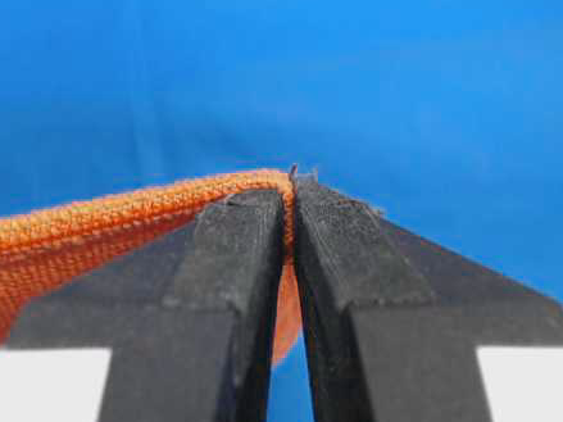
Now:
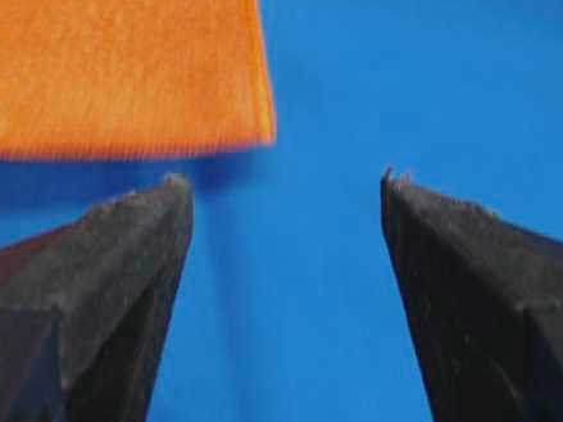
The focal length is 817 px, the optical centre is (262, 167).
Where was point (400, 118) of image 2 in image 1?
out of view
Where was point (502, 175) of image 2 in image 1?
out of view
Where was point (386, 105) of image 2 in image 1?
out of view
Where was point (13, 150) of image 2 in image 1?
out of view
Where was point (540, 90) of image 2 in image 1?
out of view
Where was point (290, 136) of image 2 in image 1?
out of view
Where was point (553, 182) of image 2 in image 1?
out of view
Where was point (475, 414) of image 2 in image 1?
on the gripper
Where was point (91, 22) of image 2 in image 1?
out of view
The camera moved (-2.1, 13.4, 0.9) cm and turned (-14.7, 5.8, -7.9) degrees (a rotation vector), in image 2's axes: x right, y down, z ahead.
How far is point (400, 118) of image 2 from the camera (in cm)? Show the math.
Same point in image 1: out of view, so can't triangulate
Estimated depth ~ 27.4 cm
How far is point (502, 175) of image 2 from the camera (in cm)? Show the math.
Same point in image 1: out of view, so can't triangulate
Estimated depth ~ 27.4 cm
